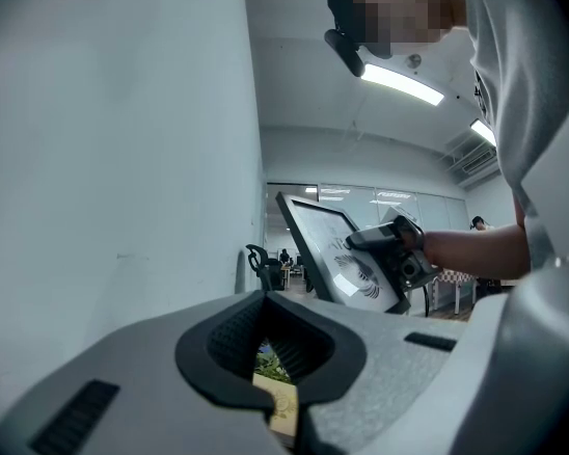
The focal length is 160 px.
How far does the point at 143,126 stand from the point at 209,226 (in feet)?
1.13

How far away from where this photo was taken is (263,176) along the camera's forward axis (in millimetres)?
2479

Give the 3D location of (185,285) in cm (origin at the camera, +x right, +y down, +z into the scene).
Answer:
(-23.0, 14.0, 31.7)

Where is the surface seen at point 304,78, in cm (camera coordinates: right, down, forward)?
(33.2, -200.5, 161.7)

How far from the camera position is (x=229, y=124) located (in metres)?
0.58

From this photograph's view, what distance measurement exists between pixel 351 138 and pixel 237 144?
111.68 inches

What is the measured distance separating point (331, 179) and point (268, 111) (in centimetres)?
155.9

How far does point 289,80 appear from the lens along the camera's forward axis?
1646mm

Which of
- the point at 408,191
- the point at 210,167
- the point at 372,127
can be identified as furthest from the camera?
the point at 408,191

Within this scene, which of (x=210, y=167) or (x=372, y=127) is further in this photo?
(x=372, y=127)

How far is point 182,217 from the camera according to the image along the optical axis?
30.0 cm

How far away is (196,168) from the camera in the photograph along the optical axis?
34.7 centimetres

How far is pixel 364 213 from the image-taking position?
2.61 metres

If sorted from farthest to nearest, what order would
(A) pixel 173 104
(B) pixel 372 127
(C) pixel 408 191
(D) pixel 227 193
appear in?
(C) pixel 408 191 → (B) pixel 372 127 → (D) pixel 227 193 → (A) pixel 173 104

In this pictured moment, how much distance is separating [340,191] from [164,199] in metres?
2.72

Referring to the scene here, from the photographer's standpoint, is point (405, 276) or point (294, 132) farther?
point (294, 132)

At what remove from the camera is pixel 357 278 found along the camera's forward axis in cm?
19.5

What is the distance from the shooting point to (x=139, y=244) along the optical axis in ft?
0.59

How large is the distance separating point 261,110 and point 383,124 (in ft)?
7.27

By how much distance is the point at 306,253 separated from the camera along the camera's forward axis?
0.18 metres

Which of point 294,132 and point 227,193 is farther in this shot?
point 294,132

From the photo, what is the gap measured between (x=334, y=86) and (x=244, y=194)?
84.88 inches

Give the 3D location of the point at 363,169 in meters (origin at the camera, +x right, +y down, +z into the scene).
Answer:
(1.501, -1.053, 2.696)
